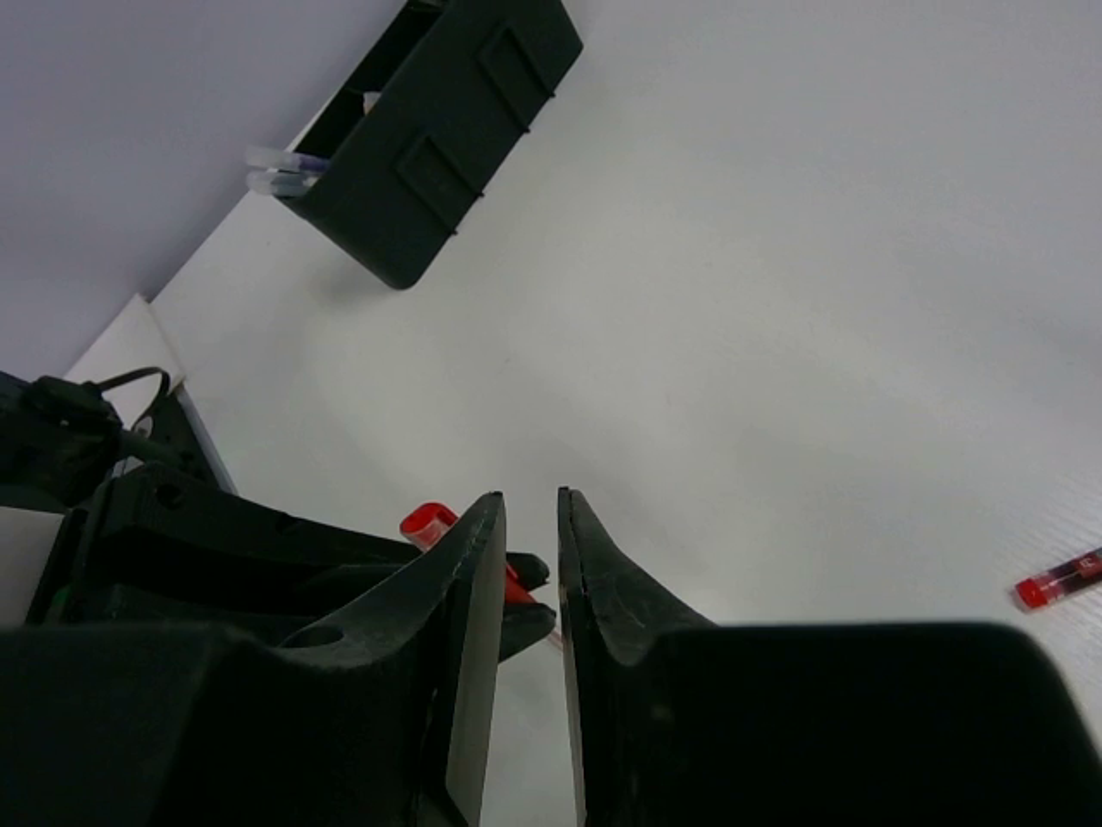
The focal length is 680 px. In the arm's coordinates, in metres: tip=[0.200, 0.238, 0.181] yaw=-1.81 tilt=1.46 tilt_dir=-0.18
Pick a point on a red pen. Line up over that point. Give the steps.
Red pen: at (1042, 590)
Spot straight below the gripper: (732, 659)
Gap right in the image ≈ 0.108 m
Gap up in the image ≈ 0.008 m
Image right, in the arm's axes = (cos(yaw), sin(yaw)) = (cos(-1.81), sin(-1.81)) = (-0.237, -0.972)
Image up, in the arm's axes = (-sin(yaw), cos(yaw)) = (0.972, -0.237)
Move = gap right × image right + gap up × image up = 0.108 × (-0.237, -0.972) + 0.008 × (0.972, -0.237) = (-0.018, -0.107) m
Goal = tip + move = (0.200, 0.238) + (-0.018, -0.107) = (0.182, 0.131) m
Length of the move = √((-0.018)² + (-0.107)²) = 0.109 m
Lined up before the move (within 0.02 m)? 0.109 ≥ 0.02, so no
